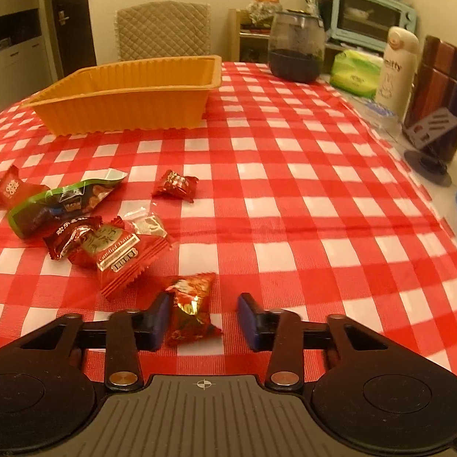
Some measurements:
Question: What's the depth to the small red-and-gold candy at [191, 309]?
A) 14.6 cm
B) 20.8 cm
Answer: A)

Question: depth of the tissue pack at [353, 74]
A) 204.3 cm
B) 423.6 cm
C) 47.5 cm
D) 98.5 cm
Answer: C)

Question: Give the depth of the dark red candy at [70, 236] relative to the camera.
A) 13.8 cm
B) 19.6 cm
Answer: B)

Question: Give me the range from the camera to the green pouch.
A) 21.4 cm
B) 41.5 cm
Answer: A)

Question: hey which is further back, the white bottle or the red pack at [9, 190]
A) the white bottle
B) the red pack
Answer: A)

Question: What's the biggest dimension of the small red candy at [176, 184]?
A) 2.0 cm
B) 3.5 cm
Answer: B)

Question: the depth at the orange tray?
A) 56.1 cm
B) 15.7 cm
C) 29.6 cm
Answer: C)

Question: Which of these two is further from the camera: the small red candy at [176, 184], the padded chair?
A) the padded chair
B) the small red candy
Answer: A)

